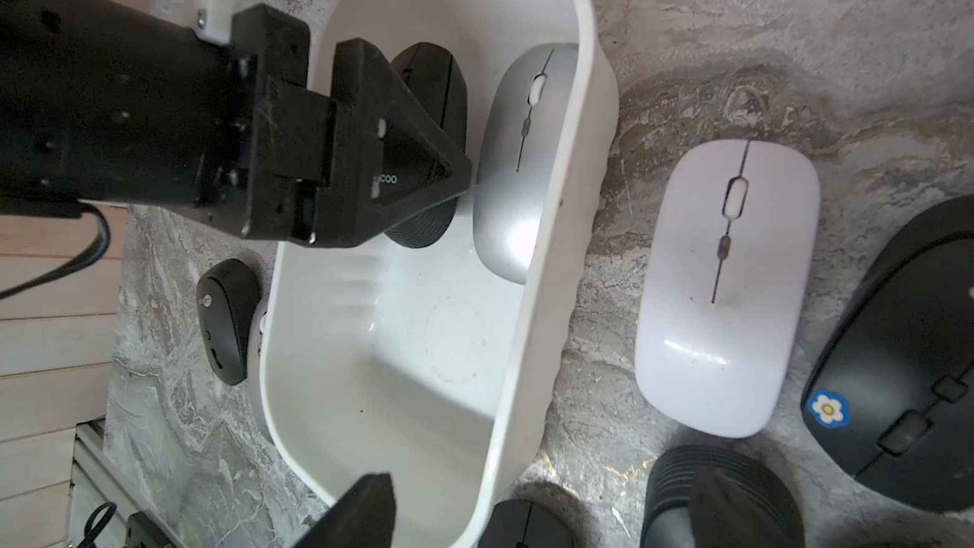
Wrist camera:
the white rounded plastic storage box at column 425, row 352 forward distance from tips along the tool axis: 0.145 metres.
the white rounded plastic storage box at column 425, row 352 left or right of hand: Left.
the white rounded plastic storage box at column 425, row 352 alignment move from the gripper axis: Left 0.076 metres and down 0.078 metres.
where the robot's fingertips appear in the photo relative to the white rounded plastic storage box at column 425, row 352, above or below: Below.
